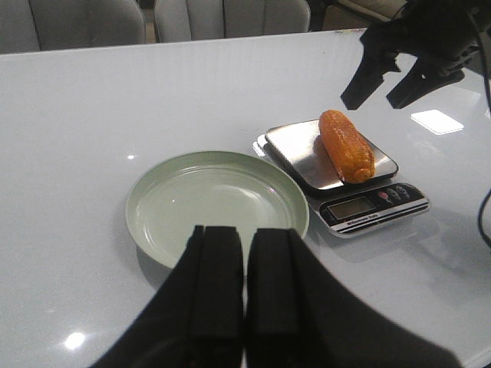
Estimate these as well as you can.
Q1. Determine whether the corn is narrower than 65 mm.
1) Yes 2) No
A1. 1)

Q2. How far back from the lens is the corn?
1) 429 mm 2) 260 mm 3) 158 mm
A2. 1)

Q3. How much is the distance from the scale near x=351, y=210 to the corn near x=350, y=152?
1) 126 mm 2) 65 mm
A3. 2)

